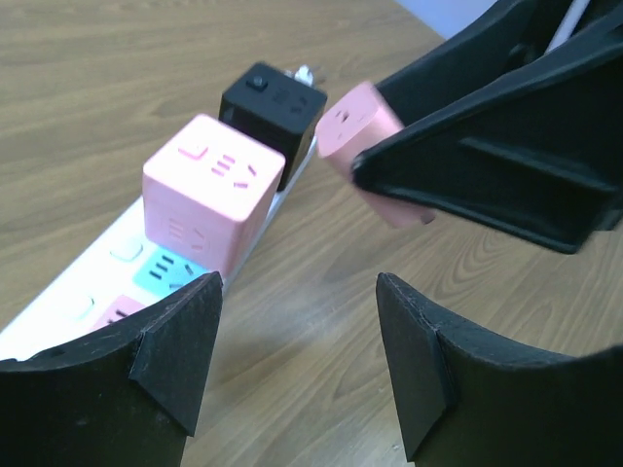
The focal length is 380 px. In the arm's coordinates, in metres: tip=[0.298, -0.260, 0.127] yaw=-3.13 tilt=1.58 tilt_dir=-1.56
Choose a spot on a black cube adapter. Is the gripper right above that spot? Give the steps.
Black cube adapter: pixel (269, 106)
Spot straight below the gripper: (252, 379)
Offset right in the picture ≈ -0.018 m (measured parallel to the ground, though from here the point appears right of the landing spot)
Offset up in the picture ≈ 0.144 m
Picture right, in the arm's axes = (cos(yaw), sin(yaw)) = (cos(-3.13), sin(-3.13)) = (-1.000, -0.012)
Picture up, in the arm's axes = (-sin(yaw), cos(yaw)) = (0.012, -1.000)
Move = offset right × picture right + offset up × picture up = -0.018 × (-1.000, -0.012) + 0.144 × (0.012, -1.000) = (0.020, -0.144) m
Target = tip + move = (0.298, -0.260) + (0.020, -0.144) = (0.318, -0.404) m
Length of the move = √(0.020² + (-0.144)²) = 0.145 m
Lined up (within 0.02 m)? 0.145 ≥ 0.02, so no
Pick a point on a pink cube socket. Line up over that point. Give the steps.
Pink cube socket: pixel (210, 182)
Spot straight below the gripper: (252, 379)
Offset right in the picture ≈ -0.043 m
Offset up in the picture ≈ 0.066 m
Picture right, in the arm's axes = (cos(yaw), sin(yaw)) = (cos(-3.13), sin(-3.13)) = (-1.000, -0.012)
Picture up, in the arm's axes = (-sin(yaw), cos(yaw)) = (0.012, -1.000)
Move = offset right × picture right + offset up × picture up = -0.043 × (-1.000, -0.012) + 0.066 × (0.012, -1.000) = (0.044, -0.065) m
Target = tip + move = (0.298, -0.260) + (0.044, -0.065) = (0.342, -0.325) m
Length of the move = √(0.044² + (-0.065)²) = 0.078 m
Lined up before moving (within 0.02 m)? 0.078 ≥ 0.02, so no
